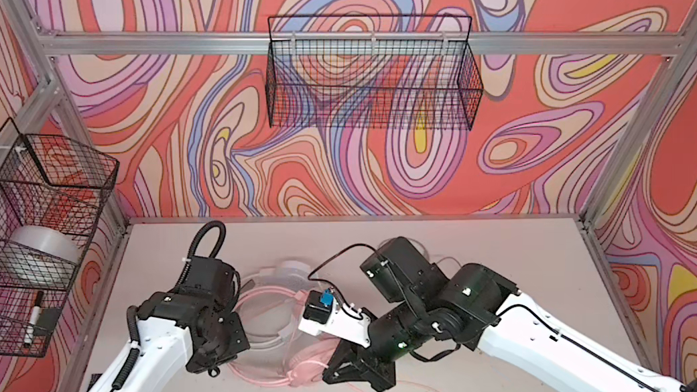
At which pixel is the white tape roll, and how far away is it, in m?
(31, 254), 0.709 m
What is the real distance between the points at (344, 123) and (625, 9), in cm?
57.7
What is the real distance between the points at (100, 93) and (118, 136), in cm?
10.1
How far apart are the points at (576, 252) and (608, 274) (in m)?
0.099
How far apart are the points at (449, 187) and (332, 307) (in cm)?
73.3
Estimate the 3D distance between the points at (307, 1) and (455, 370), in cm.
75.4
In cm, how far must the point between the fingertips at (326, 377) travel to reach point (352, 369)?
4.0
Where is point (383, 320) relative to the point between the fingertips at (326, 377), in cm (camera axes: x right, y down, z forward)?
7.3, -8.8, -7.5
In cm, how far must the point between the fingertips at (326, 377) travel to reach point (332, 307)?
13.8
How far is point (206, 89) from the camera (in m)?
1.023
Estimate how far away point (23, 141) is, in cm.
84.2
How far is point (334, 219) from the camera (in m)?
1.293
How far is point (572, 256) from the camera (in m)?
1.186
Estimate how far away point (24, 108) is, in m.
0.887
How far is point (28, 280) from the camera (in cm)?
75.9
